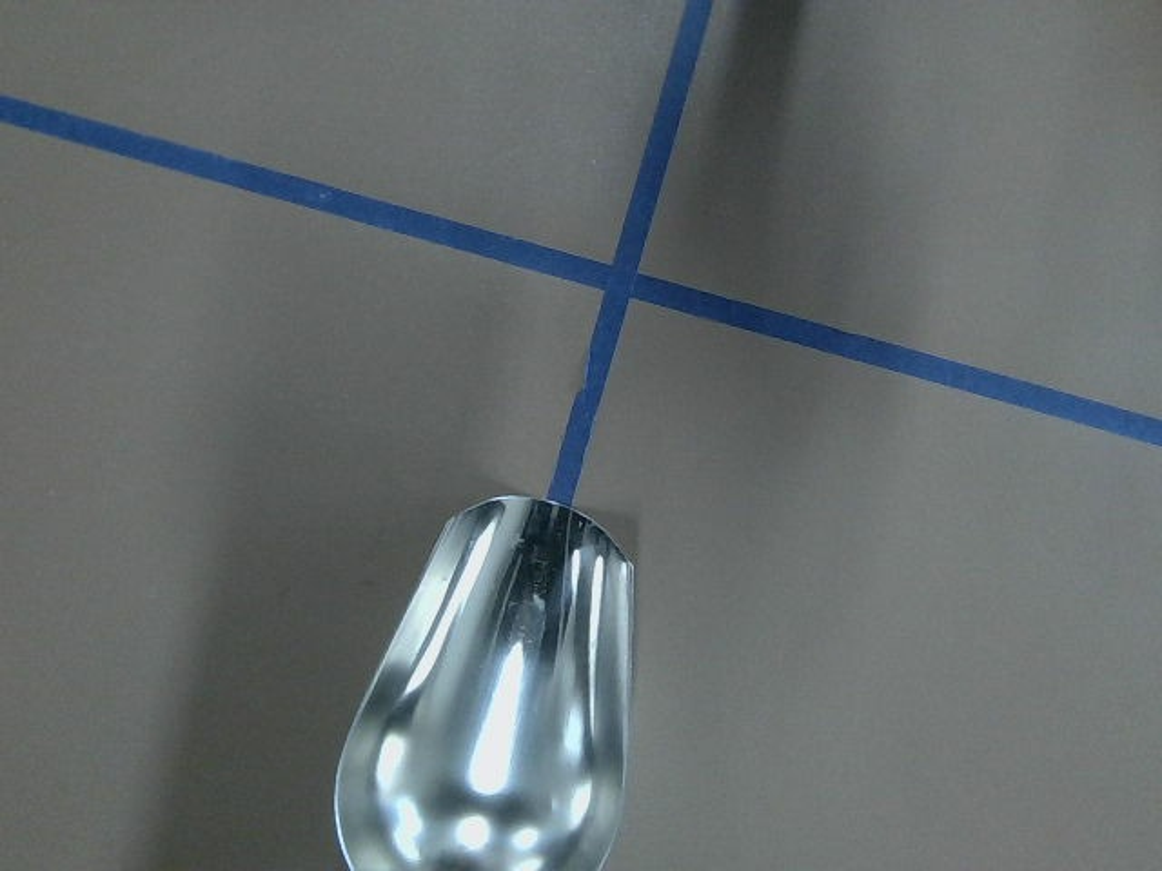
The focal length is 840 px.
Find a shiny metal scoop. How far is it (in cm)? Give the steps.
Position in the image: (482, 763)
Endpoints: (372, 681), (628, 692)
Size in pixels = sqrt((628 - 372)**2 + (692 - 681)**2) = 256 px
Physical size ~ 9.1 cm
Distance = focal length * physical size / size in pixels = 840 * 9.1 / 256 = 29.9 cm
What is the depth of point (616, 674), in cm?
30.4
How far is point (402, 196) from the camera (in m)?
0.319
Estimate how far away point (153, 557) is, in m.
0.317
